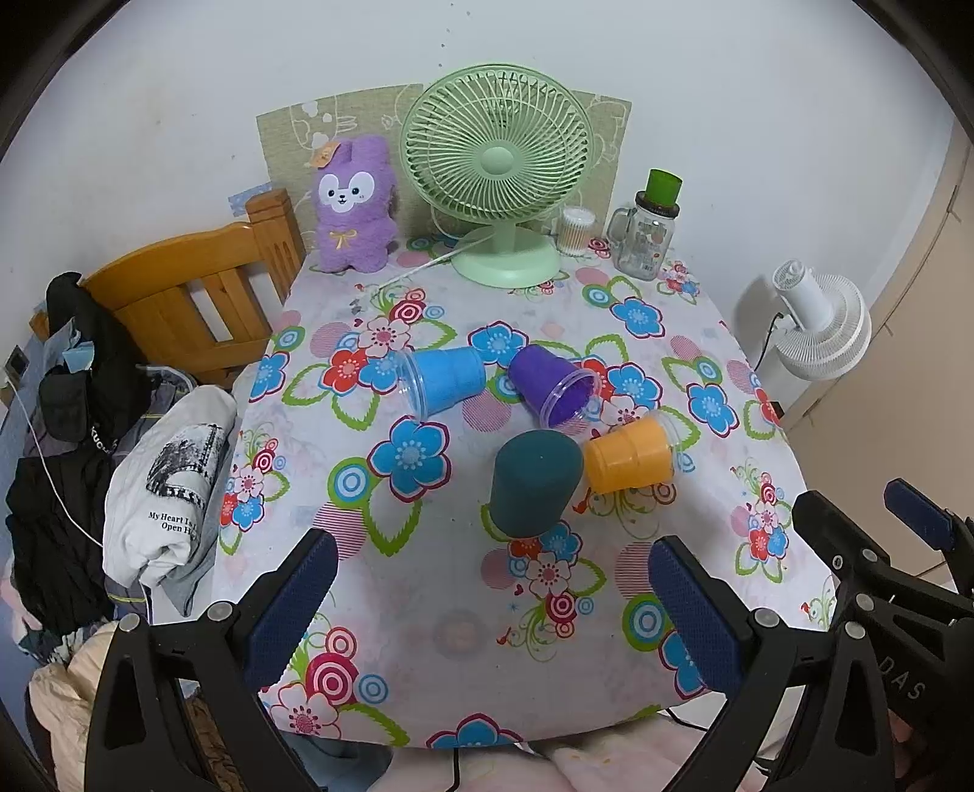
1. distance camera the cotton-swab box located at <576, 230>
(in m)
0.548 m.
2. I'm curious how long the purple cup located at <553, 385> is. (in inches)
3.7 in.
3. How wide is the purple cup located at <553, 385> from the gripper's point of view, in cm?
6.4 cm.
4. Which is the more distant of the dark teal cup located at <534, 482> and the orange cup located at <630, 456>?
The orange cup.
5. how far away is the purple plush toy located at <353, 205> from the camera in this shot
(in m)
0.458 m.
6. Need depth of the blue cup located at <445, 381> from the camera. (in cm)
36.2 cm.
